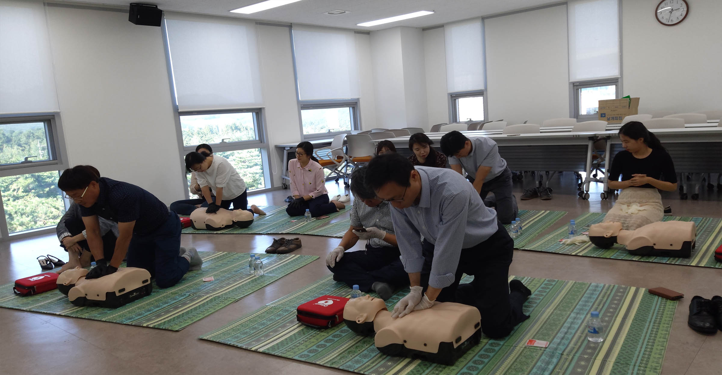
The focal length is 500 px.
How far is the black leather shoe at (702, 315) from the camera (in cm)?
238.1
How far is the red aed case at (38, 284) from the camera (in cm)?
386.7
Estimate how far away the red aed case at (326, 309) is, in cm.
278.3
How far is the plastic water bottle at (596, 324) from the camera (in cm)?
231.2
